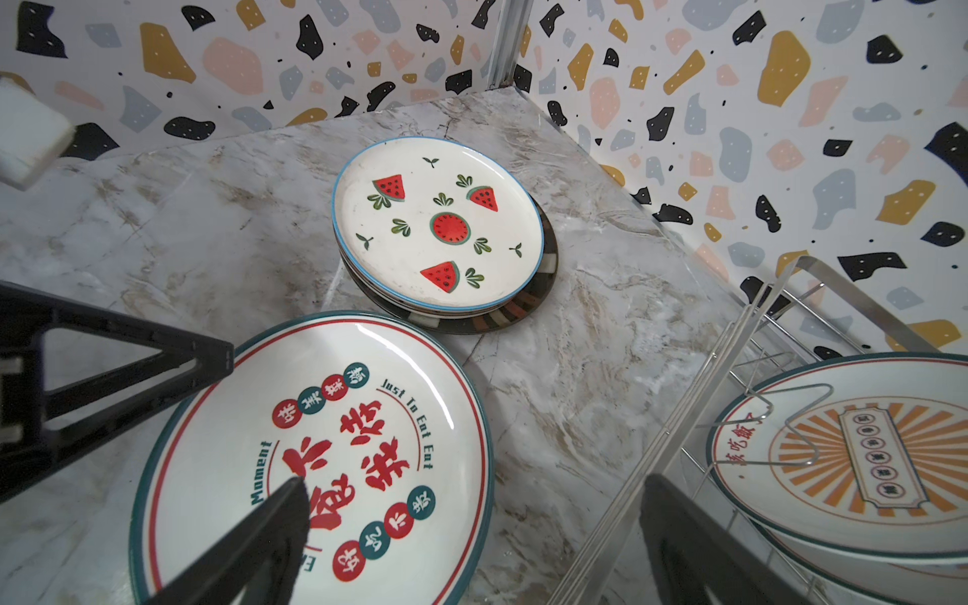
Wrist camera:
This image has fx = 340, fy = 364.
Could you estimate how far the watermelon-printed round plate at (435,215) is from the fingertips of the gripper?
~28 cm.

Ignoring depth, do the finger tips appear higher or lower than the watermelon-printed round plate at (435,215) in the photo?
Lower.

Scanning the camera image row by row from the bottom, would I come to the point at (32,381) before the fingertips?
No.

